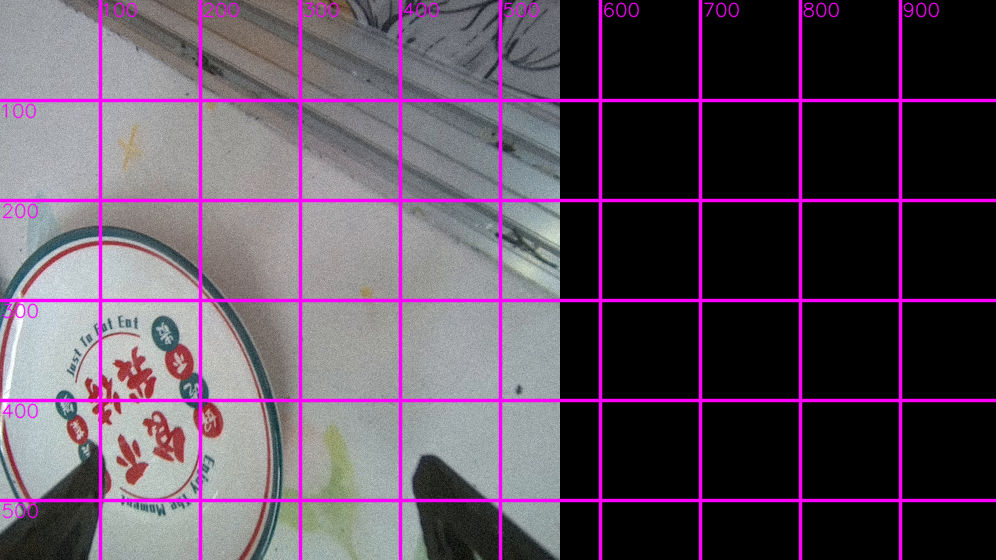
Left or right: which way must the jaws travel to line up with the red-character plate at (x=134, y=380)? left
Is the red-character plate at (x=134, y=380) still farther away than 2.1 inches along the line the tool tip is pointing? yes
